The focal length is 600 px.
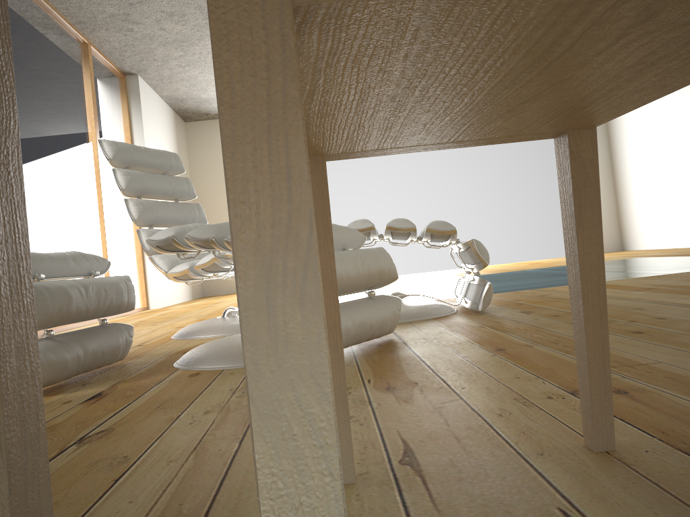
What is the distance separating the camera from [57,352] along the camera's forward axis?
1619 mm

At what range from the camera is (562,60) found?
1.38 ft

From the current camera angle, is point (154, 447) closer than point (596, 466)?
No

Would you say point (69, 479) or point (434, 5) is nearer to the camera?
point (434, 5)

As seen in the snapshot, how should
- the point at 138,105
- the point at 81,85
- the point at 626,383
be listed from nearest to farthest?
1. the point at 626,383
2. the point at 81,85
3. the point at 138,105

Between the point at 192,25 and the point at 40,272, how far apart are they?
4.03 metres

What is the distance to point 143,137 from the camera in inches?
245

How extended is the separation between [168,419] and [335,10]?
1019 mm

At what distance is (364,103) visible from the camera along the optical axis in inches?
18.8

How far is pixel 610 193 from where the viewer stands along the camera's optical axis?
8.50m

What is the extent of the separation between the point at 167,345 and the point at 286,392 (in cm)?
234

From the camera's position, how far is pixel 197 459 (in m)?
0.87

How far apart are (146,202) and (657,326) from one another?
7.19 ft

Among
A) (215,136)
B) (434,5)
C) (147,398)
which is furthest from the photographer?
(215,136)

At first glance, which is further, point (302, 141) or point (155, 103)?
point (155, 103)

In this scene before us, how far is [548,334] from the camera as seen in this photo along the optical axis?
168 centimetres

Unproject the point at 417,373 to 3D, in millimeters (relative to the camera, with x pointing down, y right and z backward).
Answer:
(296, 161, -1331)

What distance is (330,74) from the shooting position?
395 millimetres

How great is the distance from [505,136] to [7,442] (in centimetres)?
57

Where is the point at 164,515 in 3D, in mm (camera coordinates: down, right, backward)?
(312, -204, -675)

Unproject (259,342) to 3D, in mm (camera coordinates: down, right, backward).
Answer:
(47, -40, -275)

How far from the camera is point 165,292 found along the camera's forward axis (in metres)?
6.38

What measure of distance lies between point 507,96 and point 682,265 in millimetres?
4040
